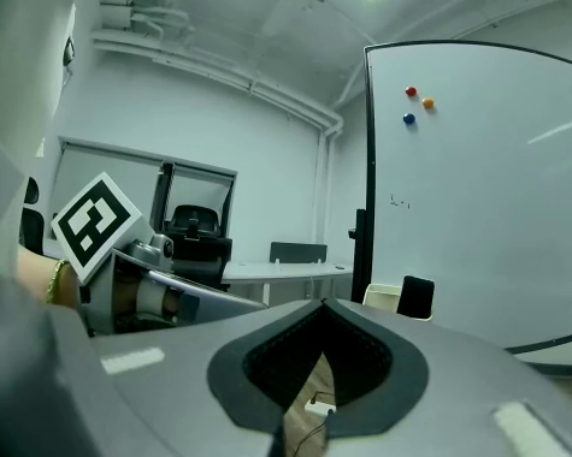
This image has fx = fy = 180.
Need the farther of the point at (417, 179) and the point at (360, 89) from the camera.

the point at (360, 89)

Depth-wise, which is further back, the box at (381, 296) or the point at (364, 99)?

the point at (364, 99)

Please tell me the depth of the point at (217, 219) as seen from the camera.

1.28 metres

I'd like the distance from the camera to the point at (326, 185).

2.60 metres

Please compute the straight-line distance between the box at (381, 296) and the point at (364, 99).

2.96 metres

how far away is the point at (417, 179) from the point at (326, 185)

2.36 metres

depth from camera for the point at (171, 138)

1.82 metres

